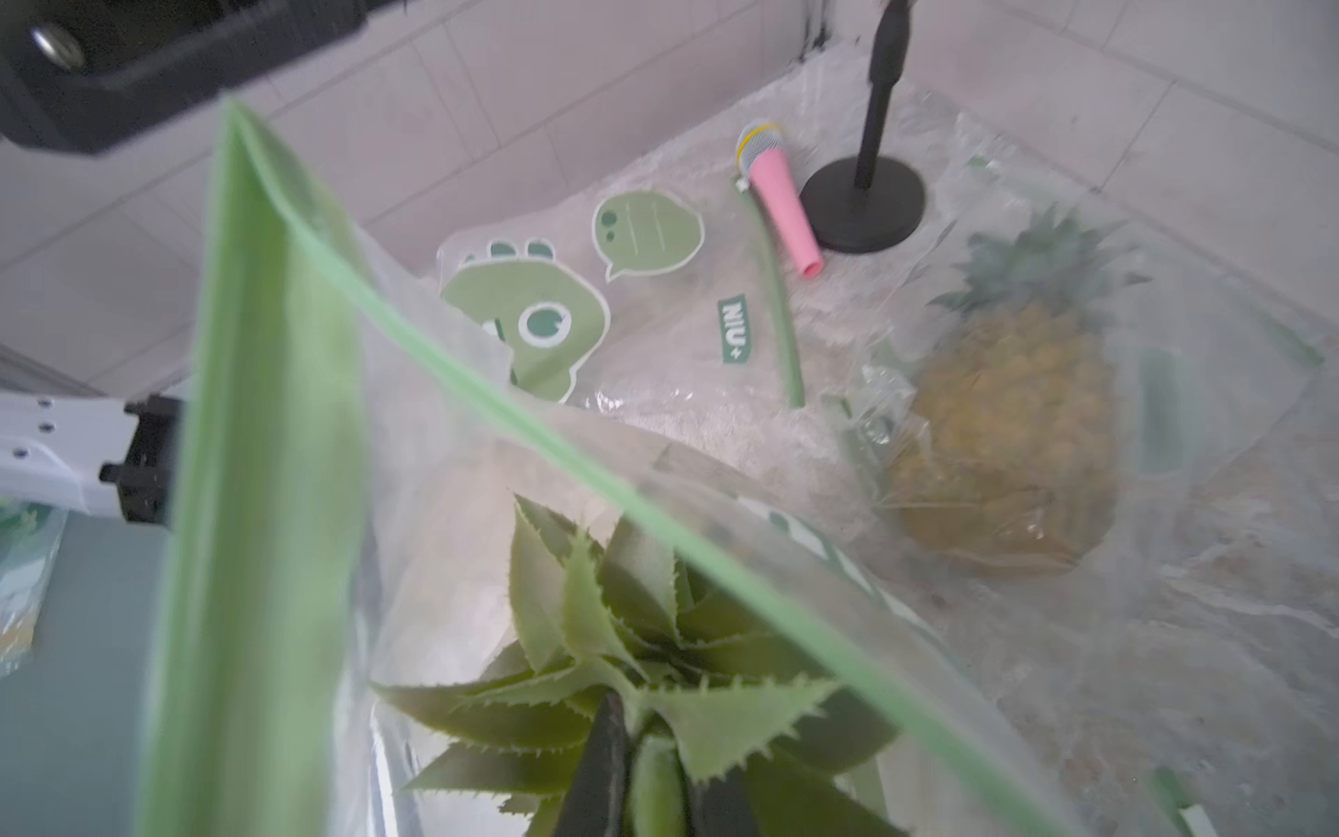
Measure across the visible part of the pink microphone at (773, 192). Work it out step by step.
Actual size ≈ 16.4 cm
Edges: (750, 124), (802, 275)
Size in the image = √((802 - 750)² + (275 - 124)²) = 160 px
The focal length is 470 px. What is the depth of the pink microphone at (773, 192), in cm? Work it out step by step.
Distance = focal length · actual size / size in the image = 470 · 16.4 / 160 = 48.2 cm
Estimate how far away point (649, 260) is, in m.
0.43
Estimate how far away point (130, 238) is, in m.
0.50
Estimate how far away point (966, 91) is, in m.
0.48
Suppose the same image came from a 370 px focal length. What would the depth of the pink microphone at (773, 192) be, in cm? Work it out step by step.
Distance = focal length · actual size / size in the image = 370 · 16.4 / 160 = 37.9 cm
